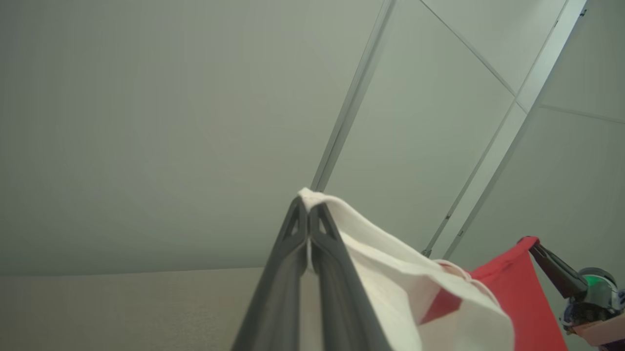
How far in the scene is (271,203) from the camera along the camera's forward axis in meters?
0.847

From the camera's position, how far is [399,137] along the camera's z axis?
0.823 m

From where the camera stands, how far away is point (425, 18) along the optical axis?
0.697 m

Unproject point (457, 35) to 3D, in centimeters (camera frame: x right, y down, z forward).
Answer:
(48.7, -49.7, 77.1)

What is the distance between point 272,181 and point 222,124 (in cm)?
24.6

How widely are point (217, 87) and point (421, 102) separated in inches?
25.40

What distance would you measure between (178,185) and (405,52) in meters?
0.765

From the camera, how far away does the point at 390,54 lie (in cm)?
69.9

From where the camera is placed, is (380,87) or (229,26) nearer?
(229,26)

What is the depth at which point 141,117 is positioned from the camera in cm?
56.8

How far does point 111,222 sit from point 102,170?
14.1 centimetres

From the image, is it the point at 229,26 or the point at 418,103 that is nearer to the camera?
the point at 229,26

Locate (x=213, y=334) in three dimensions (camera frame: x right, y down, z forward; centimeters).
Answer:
(-17.7, 27.3, 43.4)

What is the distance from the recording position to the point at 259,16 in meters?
0.614

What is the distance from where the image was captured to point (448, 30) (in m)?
0.754

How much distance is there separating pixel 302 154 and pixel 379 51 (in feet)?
1.212

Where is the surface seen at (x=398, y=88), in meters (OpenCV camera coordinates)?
(0.279, -0.309, 0.755)

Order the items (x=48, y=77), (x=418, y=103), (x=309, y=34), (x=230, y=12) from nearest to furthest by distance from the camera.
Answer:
(x=48, y=77) < (x=230, y=12) < (x=309, y=34) < (x=418, y=103)

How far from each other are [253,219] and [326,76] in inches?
20.92

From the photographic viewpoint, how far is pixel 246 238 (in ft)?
2.779

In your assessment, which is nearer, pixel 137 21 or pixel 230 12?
pixel 137 21

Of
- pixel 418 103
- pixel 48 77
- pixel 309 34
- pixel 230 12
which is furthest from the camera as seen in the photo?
pixel 418 103

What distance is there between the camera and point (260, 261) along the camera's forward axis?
911 mm
